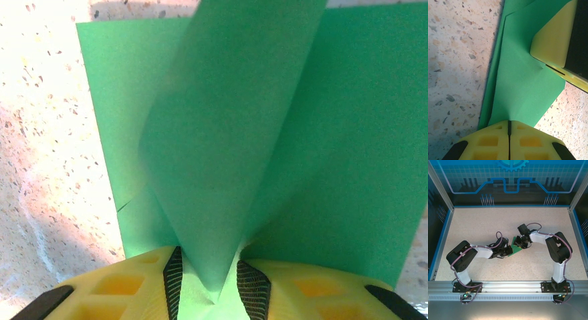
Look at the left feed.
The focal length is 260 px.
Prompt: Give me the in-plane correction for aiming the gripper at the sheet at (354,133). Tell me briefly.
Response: Approximately 30 mm right and 52 mm up.

